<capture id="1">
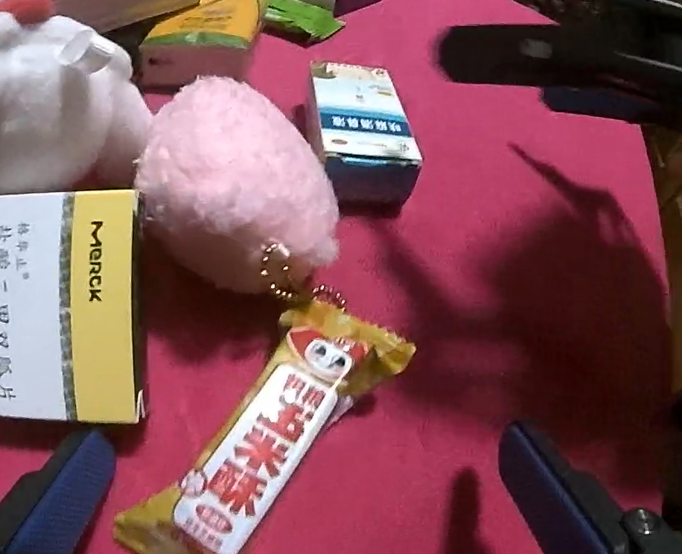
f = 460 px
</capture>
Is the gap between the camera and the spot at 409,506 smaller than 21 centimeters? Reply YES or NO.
YES

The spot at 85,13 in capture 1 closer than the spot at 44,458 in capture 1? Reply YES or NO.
NO

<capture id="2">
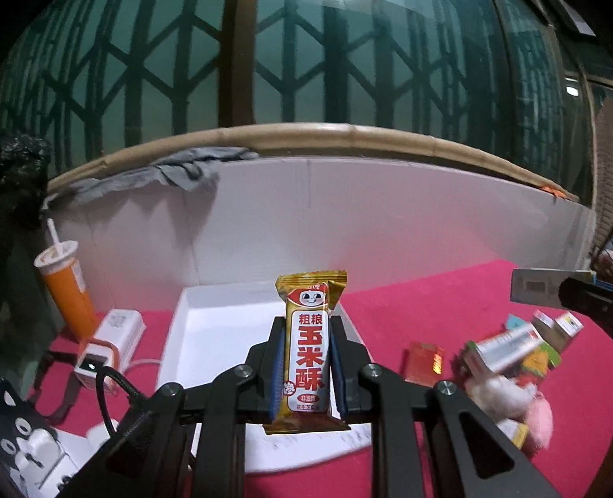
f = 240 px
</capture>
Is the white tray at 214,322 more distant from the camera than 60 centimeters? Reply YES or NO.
NO

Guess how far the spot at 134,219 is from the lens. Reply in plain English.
The distance from the camera to the spot at 134,219 is 32.2 centimeters.

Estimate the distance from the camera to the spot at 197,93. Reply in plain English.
In this image, the depth of the spot at 197,93 is roughly 45.0 centimeters.

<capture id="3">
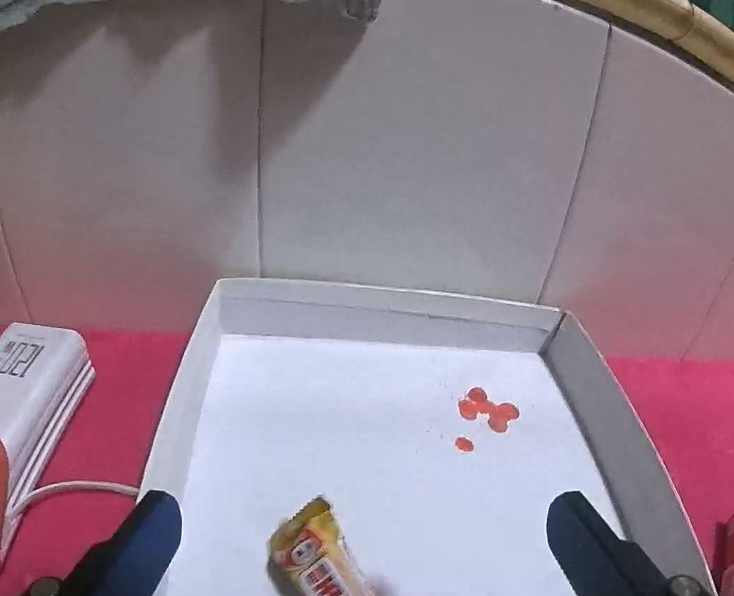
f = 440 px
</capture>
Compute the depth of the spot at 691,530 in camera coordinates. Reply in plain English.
The spot at 691,530 sits 15.1 centimeters from the camera.

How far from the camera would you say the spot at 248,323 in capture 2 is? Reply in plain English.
The camera is separated from the spot at 248,323 in capture 2 by 37.6 centimeters.

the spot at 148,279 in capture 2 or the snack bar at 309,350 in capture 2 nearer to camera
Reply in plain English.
Comparing the spot at 148,279 in capture 2 with the snack bar at 309,350 in capture 2, the nearer to the camera is the snack bar at 309,350 in capture 2.

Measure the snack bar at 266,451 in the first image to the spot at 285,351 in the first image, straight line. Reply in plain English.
Measured in 3D, the distance from the snack bar at 266,451 in the first image to the spot at 285,351 in the first image is 2.7 centimeters.

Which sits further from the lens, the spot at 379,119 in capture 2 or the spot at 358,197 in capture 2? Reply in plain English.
Looking at the spot at 358,197 in capture 2 and the spot at 379,119 in capture 2, the one further back is the spot at 379,119 in capture 2.

